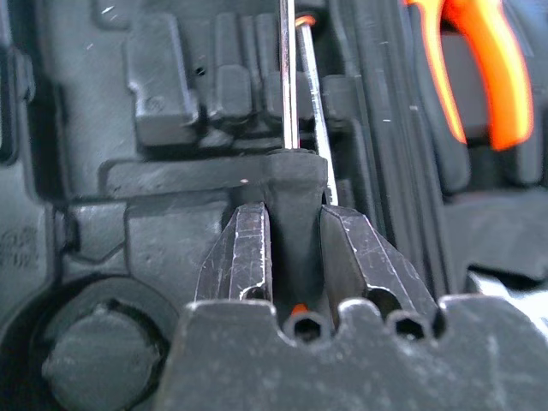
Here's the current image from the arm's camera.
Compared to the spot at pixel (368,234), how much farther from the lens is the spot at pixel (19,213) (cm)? 2.3 centimetres
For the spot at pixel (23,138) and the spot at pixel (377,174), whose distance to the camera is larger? The spot at pixel (377,174)
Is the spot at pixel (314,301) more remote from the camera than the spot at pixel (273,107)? No
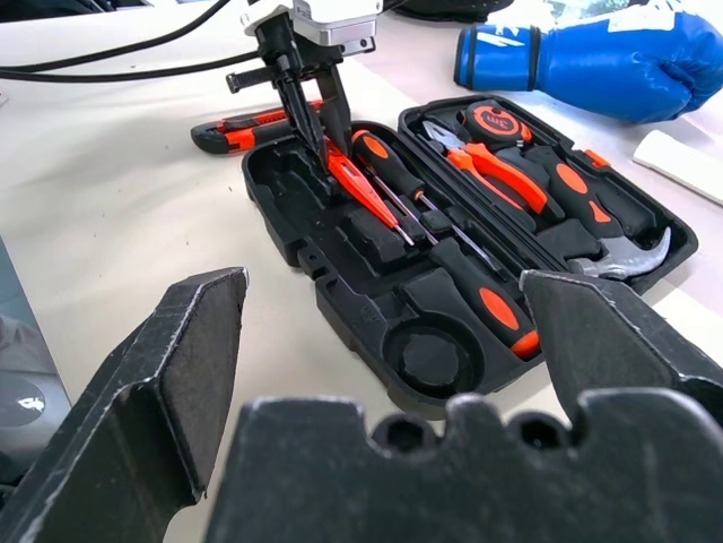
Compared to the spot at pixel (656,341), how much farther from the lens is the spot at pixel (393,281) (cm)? 22.1 centimetres
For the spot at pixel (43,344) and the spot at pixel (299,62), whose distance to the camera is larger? The spot at pixel (299,62)
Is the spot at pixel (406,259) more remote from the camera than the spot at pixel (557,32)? No
